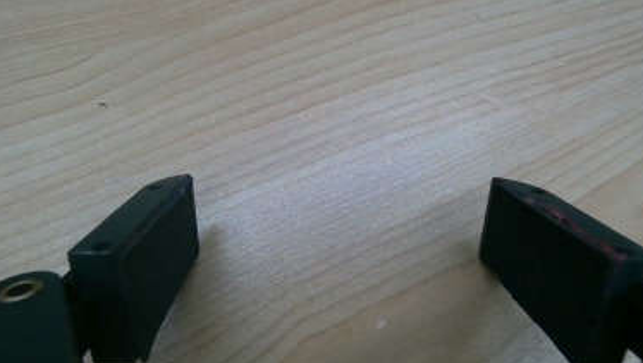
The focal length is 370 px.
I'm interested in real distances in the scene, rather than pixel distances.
The distance of the point at column 597, row 355 from the point at column 514, row 95 is about 96 mm.
Relative to the camera, the point at column 246, row 265 sits at a depth of 104 mm.
The camera is separated from the point at column 420, row 209 by 114 mm.
In camera coordinates, the point at column 212, row 135 has a depth of 122 mm.
